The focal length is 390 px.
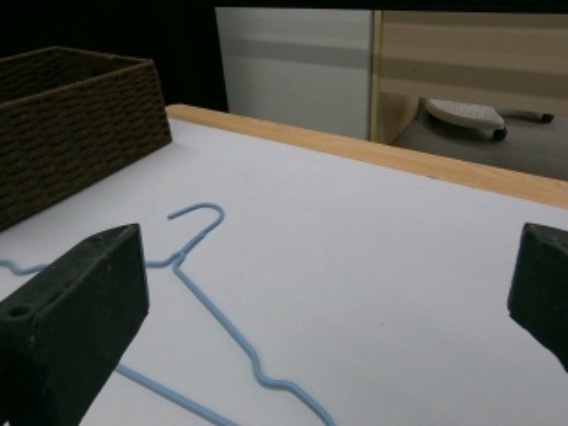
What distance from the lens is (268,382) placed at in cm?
25.5

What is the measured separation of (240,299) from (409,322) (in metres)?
0.13

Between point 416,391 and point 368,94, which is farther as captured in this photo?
point 368,94

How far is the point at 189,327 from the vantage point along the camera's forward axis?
0.984 ft

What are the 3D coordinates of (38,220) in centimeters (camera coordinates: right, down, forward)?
(-28.0, 0.9, 44.2)

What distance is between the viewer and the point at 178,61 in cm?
150.6

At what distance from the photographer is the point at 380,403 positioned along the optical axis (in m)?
0.24

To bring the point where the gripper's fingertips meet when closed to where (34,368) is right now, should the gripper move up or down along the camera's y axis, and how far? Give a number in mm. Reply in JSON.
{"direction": "down", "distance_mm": 16}

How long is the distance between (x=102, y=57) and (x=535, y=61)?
48.06 inches

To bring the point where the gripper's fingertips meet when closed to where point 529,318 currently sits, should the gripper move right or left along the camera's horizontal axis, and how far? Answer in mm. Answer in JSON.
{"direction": "right", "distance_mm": 45}

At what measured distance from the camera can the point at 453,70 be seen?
4.328 ft

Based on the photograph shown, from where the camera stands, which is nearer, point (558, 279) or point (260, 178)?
point (558, 279)

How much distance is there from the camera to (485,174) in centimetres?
46.7

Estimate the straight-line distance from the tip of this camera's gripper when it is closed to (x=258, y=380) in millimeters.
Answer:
183

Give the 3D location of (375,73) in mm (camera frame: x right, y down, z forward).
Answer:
(353, -537, 1477)

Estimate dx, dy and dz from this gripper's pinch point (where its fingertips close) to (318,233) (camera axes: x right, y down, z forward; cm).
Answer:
(2.3, 1.4, 26.8)

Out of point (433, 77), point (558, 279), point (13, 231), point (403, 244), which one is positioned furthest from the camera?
point (433, 77)

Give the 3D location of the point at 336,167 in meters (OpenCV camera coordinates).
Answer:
(0.066, -0.057, 0.483)

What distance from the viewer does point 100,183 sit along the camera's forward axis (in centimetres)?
50.2

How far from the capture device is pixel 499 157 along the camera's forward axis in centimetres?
161.5

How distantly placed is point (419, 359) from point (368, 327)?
0.04m

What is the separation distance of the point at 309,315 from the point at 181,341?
0.10m

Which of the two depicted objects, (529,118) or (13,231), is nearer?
(13,231)

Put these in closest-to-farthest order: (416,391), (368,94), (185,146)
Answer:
(416,391)
(185,146)
(368,94)

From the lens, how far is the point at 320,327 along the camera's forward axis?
0.946 ft

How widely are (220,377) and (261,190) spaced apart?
237mm

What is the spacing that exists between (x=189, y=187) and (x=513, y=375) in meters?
0.38
